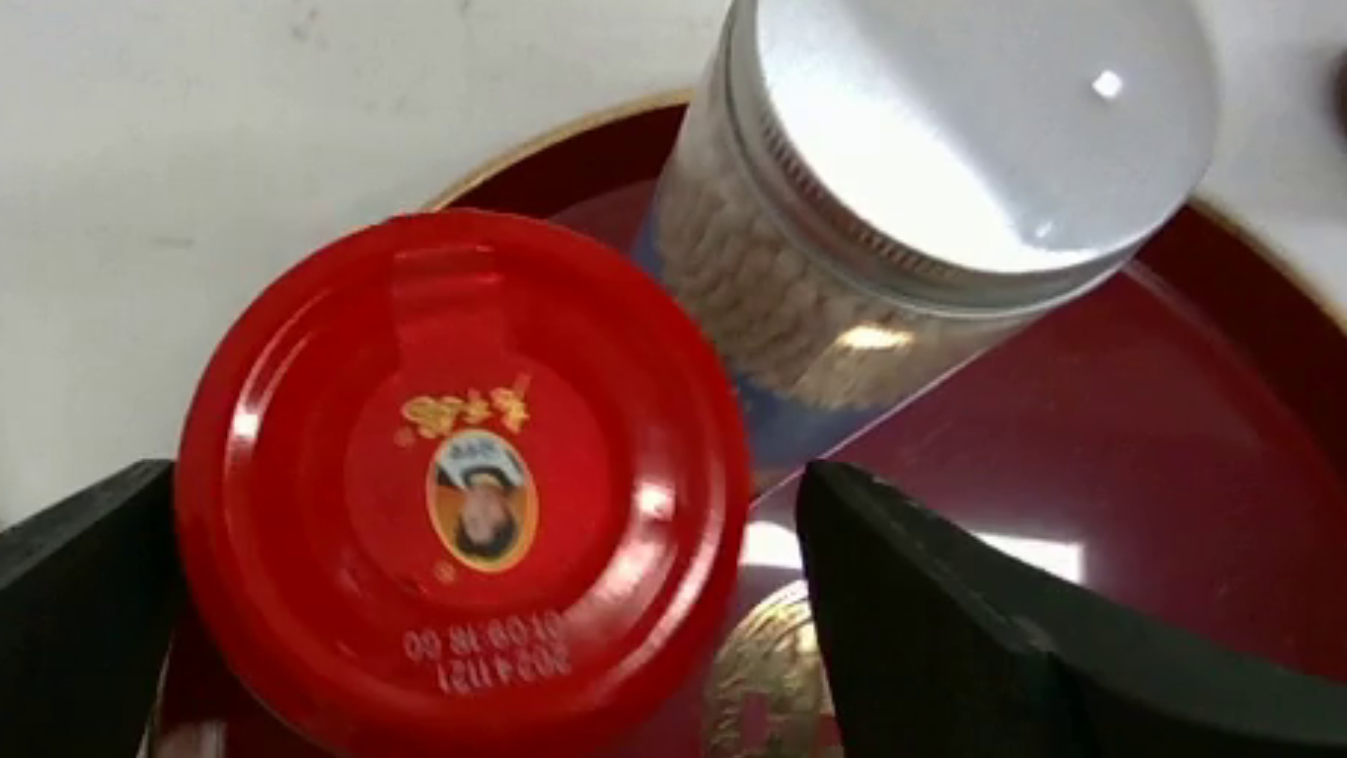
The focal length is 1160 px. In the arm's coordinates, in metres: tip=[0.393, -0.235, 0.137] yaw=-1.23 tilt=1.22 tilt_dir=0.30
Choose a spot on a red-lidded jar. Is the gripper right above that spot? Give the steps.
Red-lidded jar: pixel (460, 492)
Going straight down, the gripper lands at: (489, 488)
Gap right in the picture ≈ -0.005 m
Gap up in the picture ≈ -0.005 m
Picture right, in the arm's axes = (cos(yaw), sin(yaw)) = (cos(-1.23), sin(-1.23)) = (0.334, -0.942)
Picture up, in the arm's axes = (-sin(yaw), cos(yaw)) = (0.942, 0.334)
Move = gap right × picture right + gap up × picture up = -0.005 × (0.334, -0.942) + (-0.005) × (0.942, 0.334) = (-0.006, 0.003) m
New position = tip + move = (0.393, -0.235) + (-0.006, 0.003) = (0.387, -0.232) m
Distance to move = √((-0.006)² + 0.003²) = 0.007 m
Lined up (within 0.02 m)? 0.007 < 0.02, so yes
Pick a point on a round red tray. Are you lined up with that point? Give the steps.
Round red tray: pixel (1256, 522)
Going straight down, the gripper lands at: (489, 488)
Gap right in the picture ≈ 0.195 m
Gap up in the picture ≈ 0.021 m (measured in the arm's xy plane; from this camera angle, the point appears below the landing spot)
Picture right, in the arm's axes = (cos(yaw), sin(yaw)) = (cos(-1.23), sin(-1.23)) = (0.334, -0.942)
Picture up, in the arm's axes = (-sin(yaw), cos(yaw)) = (0.942, 0.334)
Move = gap right × picture right + gap up × picture up = 0.195 × (0.334, -0.942) + 0.021 × (0.942, 0.334) = (0.085, -0.177) m
New position = tip + move = (0.393, -0.235) + (0.085, -0.177) = (0.478, -0.412) m
Distance to move = √(0.085² + (-0.177)²) = 0.196 m
Lined up (within 0.02 m)? 0.196 ≥ 0.02, so no
